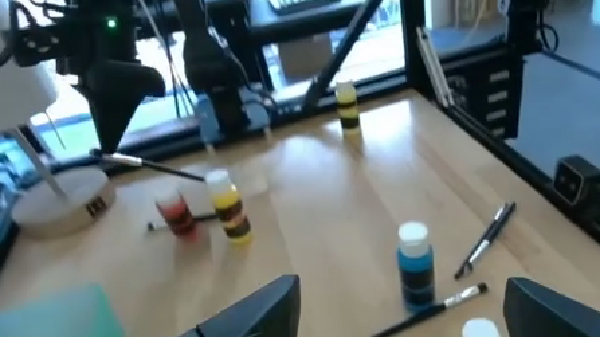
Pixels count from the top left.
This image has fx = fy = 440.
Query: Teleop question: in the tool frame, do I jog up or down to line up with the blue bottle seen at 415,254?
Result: down
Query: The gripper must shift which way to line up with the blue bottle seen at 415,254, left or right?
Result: right
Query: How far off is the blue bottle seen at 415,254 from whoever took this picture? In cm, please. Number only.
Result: 39.6
